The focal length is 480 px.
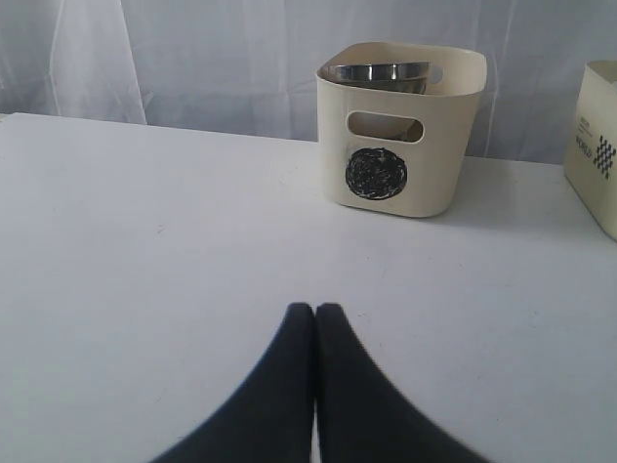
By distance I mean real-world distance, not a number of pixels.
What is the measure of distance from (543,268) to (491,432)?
214 mm

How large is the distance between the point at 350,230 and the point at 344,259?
5.7 centimetres

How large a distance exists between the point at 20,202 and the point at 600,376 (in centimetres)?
58.3

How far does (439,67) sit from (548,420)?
19.22 inches

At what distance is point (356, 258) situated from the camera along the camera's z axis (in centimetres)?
46.8

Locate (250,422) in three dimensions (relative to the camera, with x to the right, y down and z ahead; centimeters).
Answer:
(-0.8, 2.7, 7.0)

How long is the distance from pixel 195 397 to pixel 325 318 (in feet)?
0.803

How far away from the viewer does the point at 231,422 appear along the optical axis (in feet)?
0.230

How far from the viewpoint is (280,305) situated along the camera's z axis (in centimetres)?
40.4

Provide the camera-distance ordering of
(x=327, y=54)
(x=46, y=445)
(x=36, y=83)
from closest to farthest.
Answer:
(x=46, y=445) → (x=327, y=54) → (x=36, y=83)

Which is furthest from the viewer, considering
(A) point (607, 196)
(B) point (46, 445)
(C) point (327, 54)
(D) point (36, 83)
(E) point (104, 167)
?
(D) point (36, 83)

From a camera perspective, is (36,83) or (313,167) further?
(36,83)

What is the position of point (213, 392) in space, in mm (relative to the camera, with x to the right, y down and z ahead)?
(-63, 106, 325)

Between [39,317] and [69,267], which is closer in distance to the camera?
[39,317]

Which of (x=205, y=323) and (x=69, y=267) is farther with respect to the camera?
(x=69, y=267)

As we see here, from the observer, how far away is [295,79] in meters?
0.752

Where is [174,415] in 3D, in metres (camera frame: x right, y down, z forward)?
(-0.084, 0.115, 0.310)

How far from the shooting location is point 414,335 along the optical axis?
0.377 m

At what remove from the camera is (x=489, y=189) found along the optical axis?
1.997ft

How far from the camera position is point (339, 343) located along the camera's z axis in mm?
95

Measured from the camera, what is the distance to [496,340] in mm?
376

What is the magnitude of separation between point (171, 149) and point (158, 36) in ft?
0.680

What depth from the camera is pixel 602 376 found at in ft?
1.145
